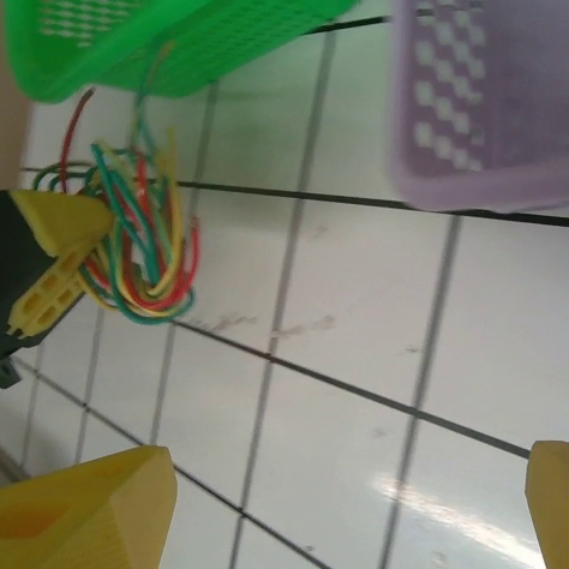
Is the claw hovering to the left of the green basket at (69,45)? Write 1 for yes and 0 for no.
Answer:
0
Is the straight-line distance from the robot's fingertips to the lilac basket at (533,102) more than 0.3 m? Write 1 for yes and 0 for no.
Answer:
0
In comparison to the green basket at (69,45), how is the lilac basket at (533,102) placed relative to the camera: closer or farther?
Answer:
closer
